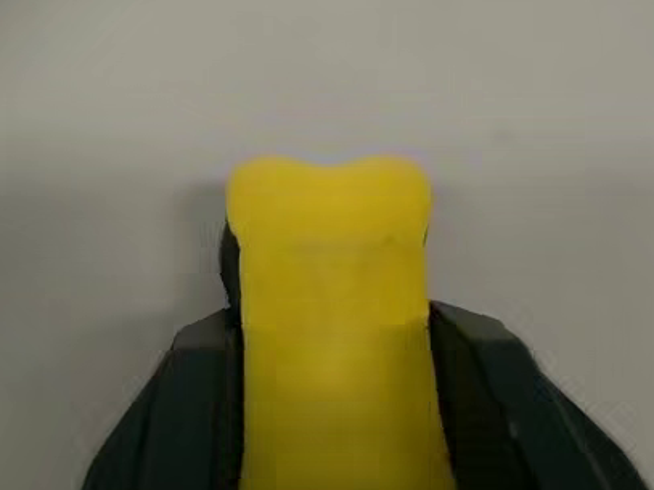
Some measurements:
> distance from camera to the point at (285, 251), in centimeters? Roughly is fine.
roughly 9 cm
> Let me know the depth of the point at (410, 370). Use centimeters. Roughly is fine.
roughly 9 cm
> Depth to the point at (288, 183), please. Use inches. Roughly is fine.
roughly 4 in
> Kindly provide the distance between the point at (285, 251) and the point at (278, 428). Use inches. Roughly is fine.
roughly 1 in
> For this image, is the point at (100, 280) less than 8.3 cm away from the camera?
no
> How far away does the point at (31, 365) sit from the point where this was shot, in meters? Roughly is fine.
roughly 0.10 m
